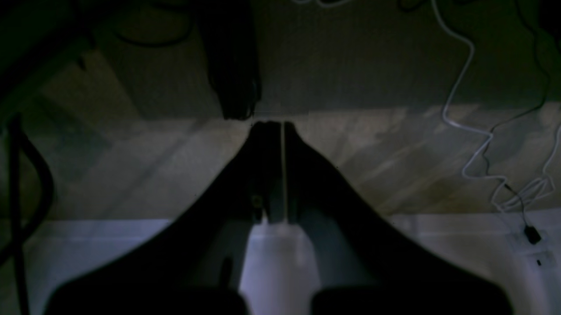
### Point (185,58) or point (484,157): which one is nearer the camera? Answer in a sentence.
Out of point (185,58) and point (484,157), closest to the camera is point (185,58).

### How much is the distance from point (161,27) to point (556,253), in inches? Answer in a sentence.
Measured in 3D, the distance from point (161,27) to point (556,253) is 75 inches.

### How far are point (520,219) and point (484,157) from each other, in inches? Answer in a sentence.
The distance separating point (520,219) and point (484,157) is roughly 26 inches.

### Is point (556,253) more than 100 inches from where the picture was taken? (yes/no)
No.

